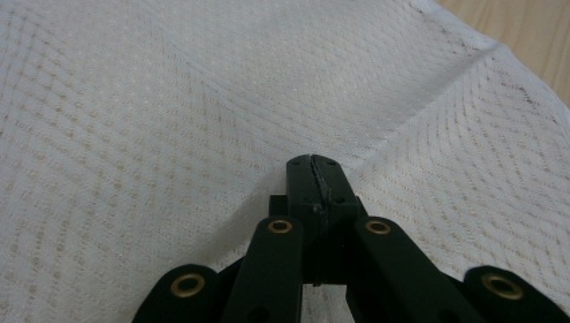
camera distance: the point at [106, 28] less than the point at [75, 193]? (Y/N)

N

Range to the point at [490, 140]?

13.6 cm

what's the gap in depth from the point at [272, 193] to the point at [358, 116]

2.5 cm

